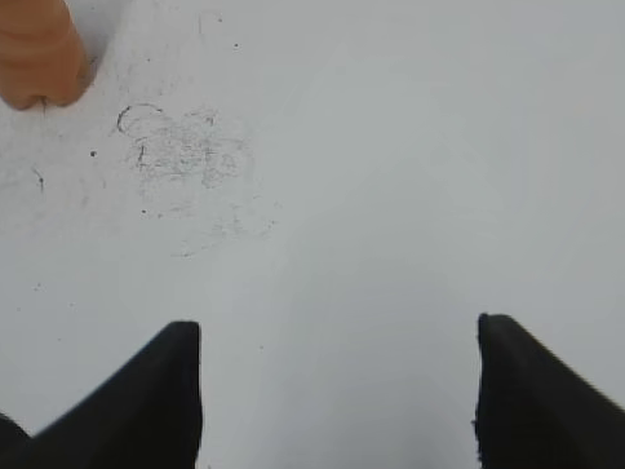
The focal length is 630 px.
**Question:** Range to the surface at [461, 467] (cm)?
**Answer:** Roughly 31.1 cm.

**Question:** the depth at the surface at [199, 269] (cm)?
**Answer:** Roughly 36.3 cm.

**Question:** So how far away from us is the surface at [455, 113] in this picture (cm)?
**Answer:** Roughly 43.7 cm.

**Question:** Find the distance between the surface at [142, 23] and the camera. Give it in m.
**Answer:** Roughly 0.469 m.

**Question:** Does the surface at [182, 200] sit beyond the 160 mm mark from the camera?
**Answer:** Yes.

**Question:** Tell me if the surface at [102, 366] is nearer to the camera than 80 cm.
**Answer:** Yes.

